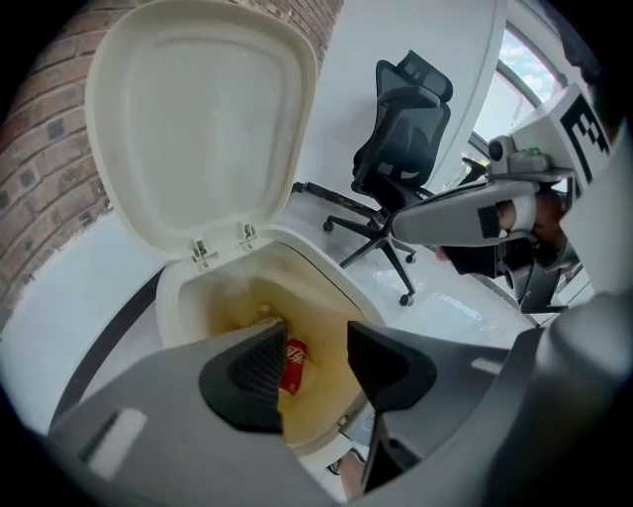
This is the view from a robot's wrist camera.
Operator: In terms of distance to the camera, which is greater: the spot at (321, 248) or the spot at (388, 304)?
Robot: The spot at (321, 248).
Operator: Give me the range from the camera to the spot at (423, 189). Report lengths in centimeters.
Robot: 69.5 centimeters.
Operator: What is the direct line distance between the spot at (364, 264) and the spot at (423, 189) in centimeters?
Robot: 55.1 centimeters.
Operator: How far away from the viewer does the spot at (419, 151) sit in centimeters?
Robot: 59.9 centimeters.
